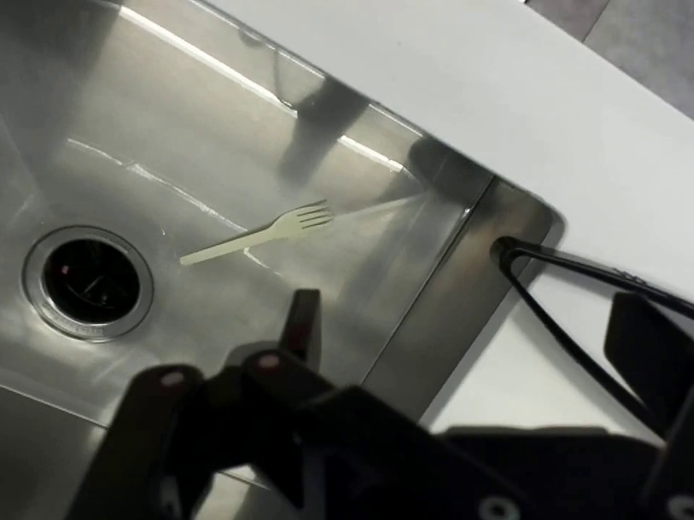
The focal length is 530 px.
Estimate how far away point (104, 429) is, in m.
0.561
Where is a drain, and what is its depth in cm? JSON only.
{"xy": [87, 273], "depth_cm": 51.4}
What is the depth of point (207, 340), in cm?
54.0
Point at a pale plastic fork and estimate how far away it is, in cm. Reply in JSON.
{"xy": [310, 217], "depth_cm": 50.0}
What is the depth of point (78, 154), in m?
0.474
